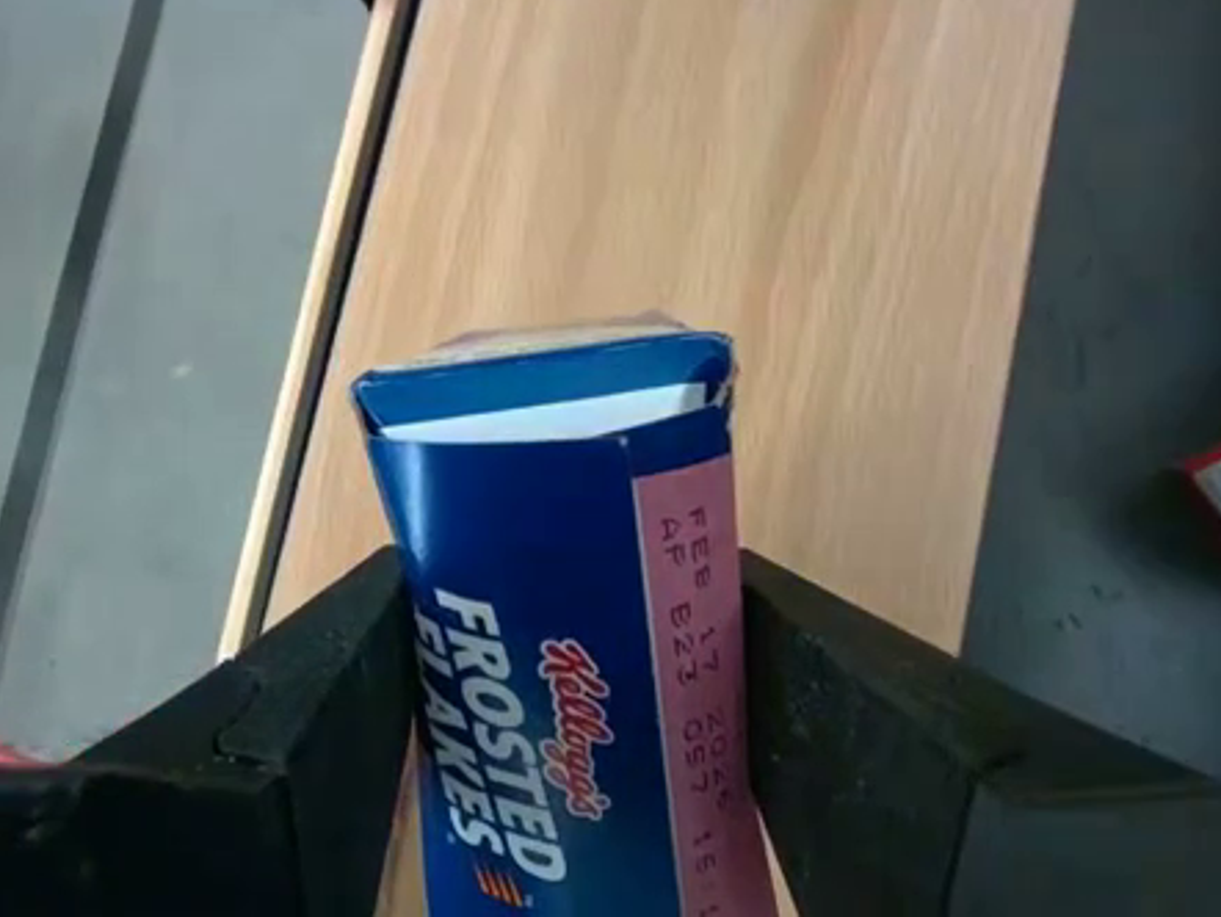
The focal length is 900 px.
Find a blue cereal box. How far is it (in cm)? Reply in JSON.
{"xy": [548, 435], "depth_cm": 8.3}
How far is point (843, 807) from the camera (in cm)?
7.4
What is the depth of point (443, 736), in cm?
9.3
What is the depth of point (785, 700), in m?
0.085
